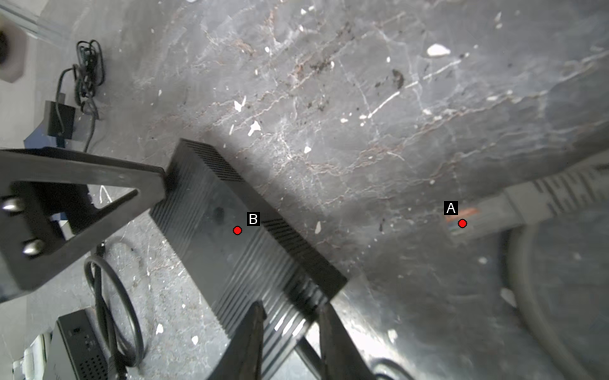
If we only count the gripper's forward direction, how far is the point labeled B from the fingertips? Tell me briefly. Approximately 0.038 m.
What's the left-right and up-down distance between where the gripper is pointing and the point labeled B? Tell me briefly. Roughly 0.030 m left and 0.013 m up.
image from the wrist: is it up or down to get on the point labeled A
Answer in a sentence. Go up to aim at the point labeled A.
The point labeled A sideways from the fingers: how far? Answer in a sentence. It's 0.065 m right.
